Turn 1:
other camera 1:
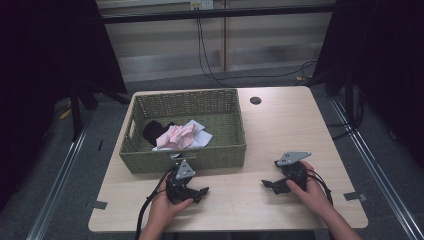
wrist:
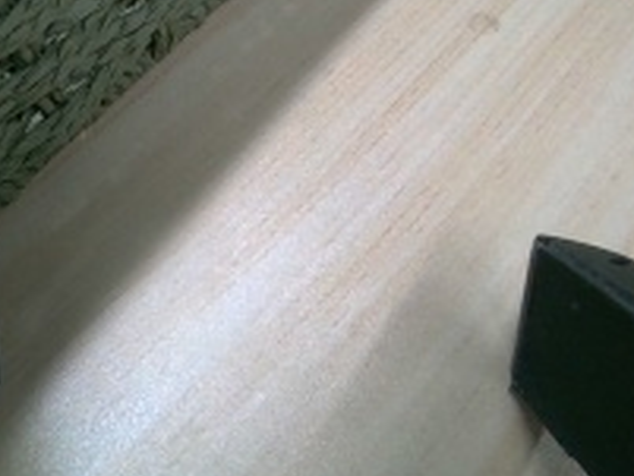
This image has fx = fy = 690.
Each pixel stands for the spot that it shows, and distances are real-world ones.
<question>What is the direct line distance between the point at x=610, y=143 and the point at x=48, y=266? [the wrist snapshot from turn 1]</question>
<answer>Approximately 10.4 cm.</answer>
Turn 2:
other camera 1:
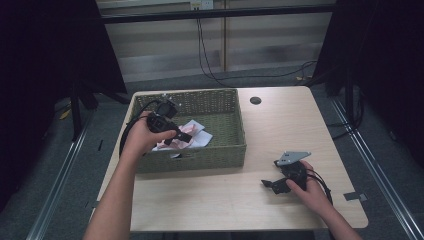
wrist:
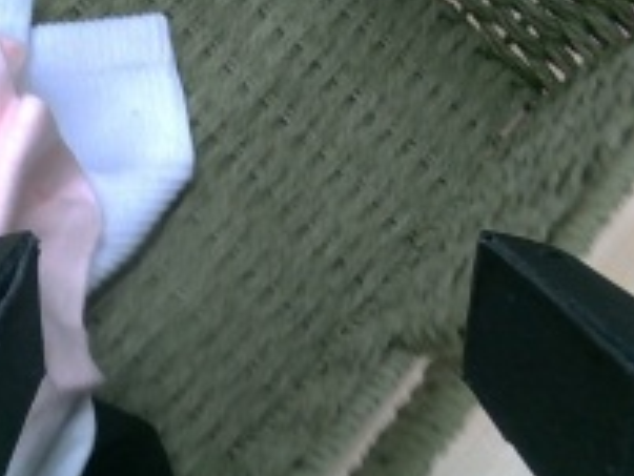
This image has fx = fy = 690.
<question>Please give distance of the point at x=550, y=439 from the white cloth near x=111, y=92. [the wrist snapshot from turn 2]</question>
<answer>Approximately 18.9 cm.</answer>
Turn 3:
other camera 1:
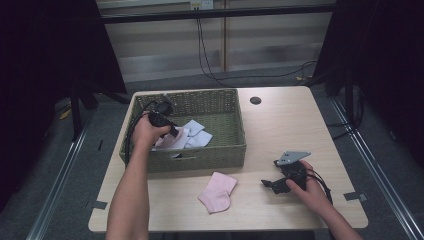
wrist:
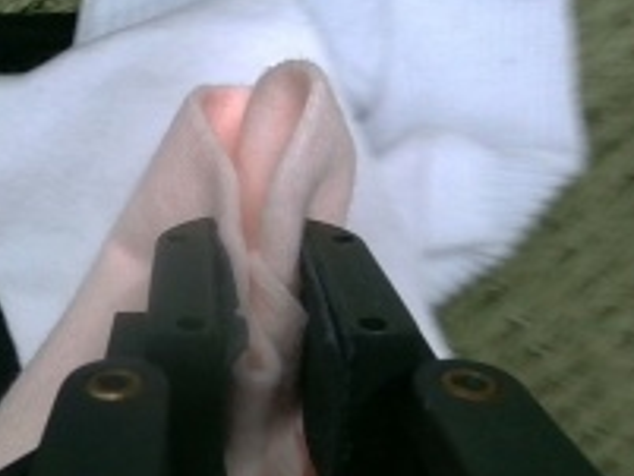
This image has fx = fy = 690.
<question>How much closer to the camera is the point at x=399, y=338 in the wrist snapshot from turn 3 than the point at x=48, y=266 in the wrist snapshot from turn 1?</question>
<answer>2.6 cm.</answer>
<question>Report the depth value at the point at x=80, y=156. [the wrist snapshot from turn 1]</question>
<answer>Approximately 11.5 cm.</answer>
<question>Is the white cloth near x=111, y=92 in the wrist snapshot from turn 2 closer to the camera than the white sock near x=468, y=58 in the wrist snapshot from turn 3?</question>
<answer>Nope.</answer>
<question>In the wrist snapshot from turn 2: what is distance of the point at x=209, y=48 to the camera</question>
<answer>Approximately 25.4 cm.</answer>
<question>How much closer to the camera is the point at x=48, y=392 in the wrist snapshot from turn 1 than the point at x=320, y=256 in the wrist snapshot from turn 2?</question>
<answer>15.4 cm.</answer>
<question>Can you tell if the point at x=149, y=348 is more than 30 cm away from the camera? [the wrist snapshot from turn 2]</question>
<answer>Nope.</answer>
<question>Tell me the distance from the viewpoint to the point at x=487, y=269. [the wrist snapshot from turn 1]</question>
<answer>Approximately 11.9 cm.</answer>
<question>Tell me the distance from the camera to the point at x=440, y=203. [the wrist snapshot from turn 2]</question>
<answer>Approximately 27.0 cm.</answer>
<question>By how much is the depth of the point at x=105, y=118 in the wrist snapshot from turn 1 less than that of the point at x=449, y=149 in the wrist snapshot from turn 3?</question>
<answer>3.3 cm.</answer>
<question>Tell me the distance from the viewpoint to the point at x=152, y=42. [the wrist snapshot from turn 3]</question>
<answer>Approximately 13.0 cm.</answer>
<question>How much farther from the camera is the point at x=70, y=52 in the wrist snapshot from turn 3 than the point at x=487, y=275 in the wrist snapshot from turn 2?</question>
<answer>2.6 cm.</answer>
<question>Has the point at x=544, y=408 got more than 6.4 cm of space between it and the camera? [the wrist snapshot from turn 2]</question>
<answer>Yep.</answer>
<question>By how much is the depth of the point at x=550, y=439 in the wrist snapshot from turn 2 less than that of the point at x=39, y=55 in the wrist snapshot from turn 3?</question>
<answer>5.9 cm.</answer>
